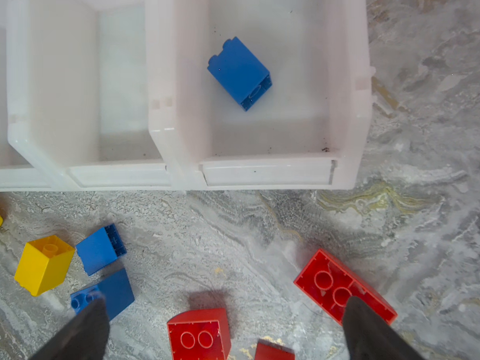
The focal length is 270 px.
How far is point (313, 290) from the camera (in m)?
0.200
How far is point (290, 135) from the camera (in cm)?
22.4
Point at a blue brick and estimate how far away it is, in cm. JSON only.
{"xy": [100, 248], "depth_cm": 25.7}
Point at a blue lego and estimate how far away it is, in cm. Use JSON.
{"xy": [235, 68], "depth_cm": 20.3}
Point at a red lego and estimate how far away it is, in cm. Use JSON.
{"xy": [328, 281], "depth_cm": 19.9}
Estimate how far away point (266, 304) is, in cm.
23.1
